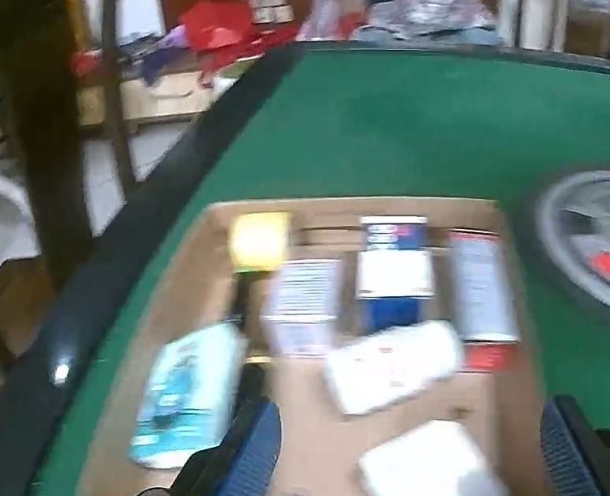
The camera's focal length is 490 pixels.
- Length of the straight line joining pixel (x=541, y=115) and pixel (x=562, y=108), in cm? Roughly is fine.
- about 4 cm
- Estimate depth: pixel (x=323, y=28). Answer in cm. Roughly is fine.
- about 176 cm
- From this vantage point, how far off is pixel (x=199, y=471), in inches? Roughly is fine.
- about 3 in
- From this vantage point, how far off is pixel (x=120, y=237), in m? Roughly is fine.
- about 0.40 m
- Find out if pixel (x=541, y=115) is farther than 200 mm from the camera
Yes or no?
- yes
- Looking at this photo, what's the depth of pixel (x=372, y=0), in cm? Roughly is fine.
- about 183 cm
